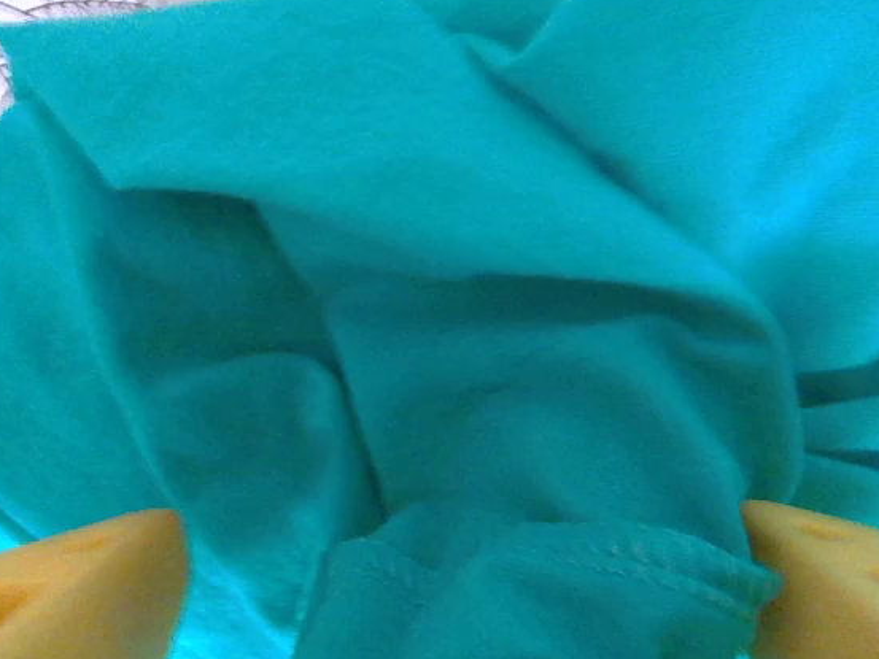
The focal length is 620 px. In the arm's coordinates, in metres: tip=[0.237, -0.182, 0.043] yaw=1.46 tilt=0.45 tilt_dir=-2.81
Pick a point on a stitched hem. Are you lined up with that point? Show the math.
Stitched hem: at (565, 556)
Going straight down, the gripper lands at: (451, 533)
Offset right in the image ≈ 0.017 m
Offset up in the image ≈ 0.005 m, after correcting for the viewing angle (in raw pixels, the point is below the landing spot)
Image right, in the arm's axes = (cos(yaw), sin(yaw)) = (cos(1.46), sin(1.46)) = (0.111, 0.994)
Image up, in the arm's axes = (-sin(yaw), cos(yaw)) = (-0.994, 0.111)
Move = offset right × image right + offset up × image up = 0.017 × (0.111, 0.994) + 0.005 × (-0.994, 0.111) = (-0.003, 0.017) m
Target = tip + move = (0.237, -0.182) + (-0.003, 0.017) = (0.234, -0.165) m
Distance to move = √((-0.003)² + 0.017²) = 0.017 m
Lined up (within 0.02 m)? 0.017 < 0.02, so yes
